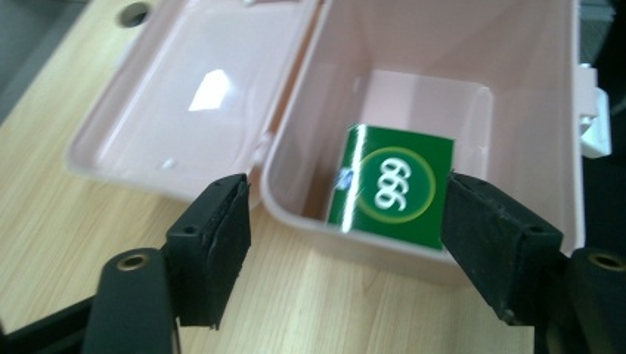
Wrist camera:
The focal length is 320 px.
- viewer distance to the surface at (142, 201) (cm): 33.0
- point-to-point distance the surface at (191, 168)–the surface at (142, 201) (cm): 14.4
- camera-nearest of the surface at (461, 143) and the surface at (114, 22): surface at (461, 143)
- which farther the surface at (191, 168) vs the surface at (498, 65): surface at (498, 65)
